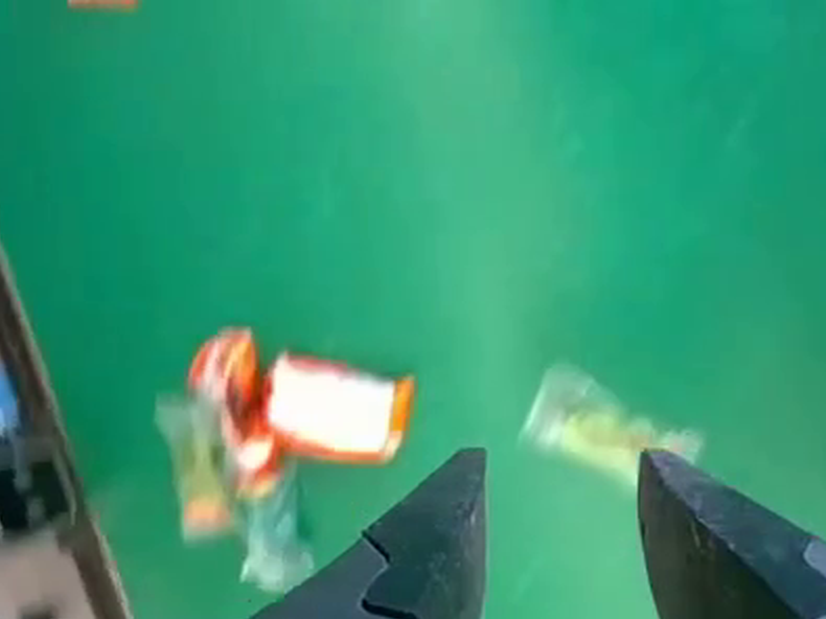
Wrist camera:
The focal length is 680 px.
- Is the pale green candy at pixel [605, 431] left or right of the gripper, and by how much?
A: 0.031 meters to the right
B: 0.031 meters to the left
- A: 0.031 meters to the right
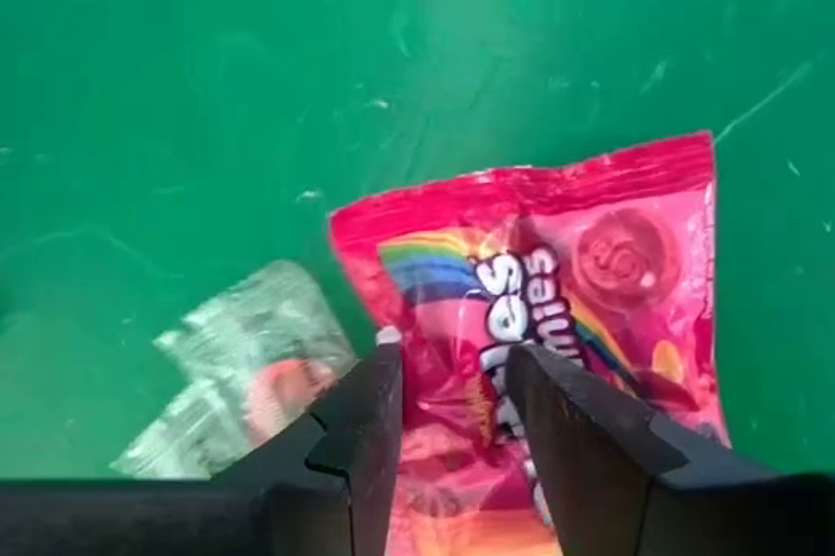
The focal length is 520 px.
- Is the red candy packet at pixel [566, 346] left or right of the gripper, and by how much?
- 0.017 meters to the right
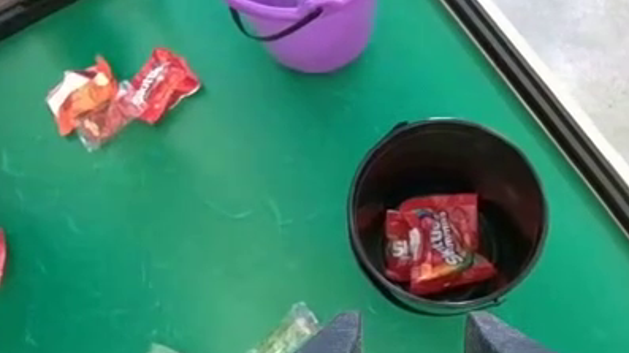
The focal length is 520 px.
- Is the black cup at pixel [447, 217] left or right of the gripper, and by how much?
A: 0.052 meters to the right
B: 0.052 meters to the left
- A: 0.052 meters to the right
